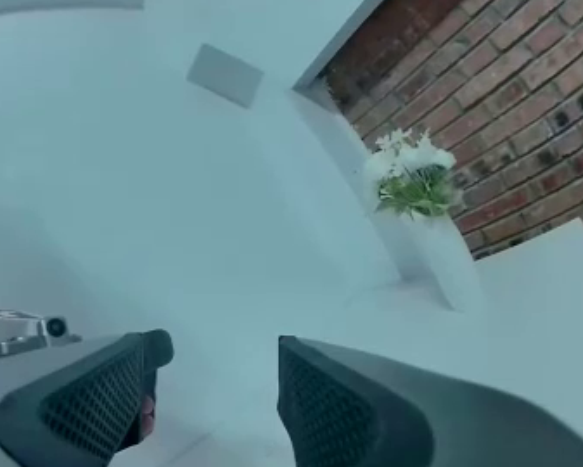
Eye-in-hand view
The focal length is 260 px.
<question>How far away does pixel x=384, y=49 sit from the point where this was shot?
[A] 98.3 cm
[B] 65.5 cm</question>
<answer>B</answer>
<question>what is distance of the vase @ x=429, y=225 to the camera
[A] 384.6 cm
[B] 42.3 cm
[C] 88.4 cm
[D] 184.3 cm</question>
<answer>B</answer>
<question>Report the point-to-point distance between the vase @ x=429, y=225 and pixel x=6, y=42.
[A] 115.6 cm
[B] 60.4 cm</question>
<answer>A</answer>
